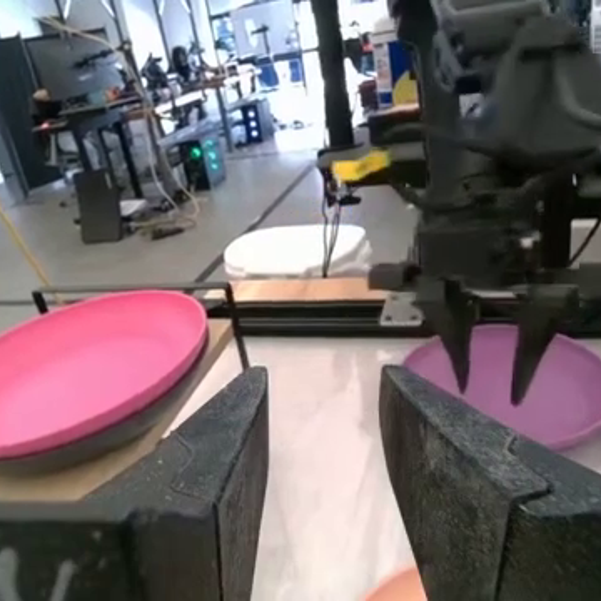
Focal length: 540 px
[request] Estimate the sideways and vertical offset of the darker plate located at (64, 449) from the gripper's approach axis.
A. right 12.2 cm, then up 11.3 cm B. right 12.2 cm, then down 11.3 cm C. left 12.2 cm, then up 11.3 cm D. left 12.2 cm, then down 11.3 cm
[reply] D. left 12.2 cm, then down 11.3 cm
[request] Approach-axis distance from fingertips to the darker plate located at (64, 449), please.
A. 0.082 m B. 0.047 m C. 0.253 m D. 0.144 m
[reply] D. 0.144 m
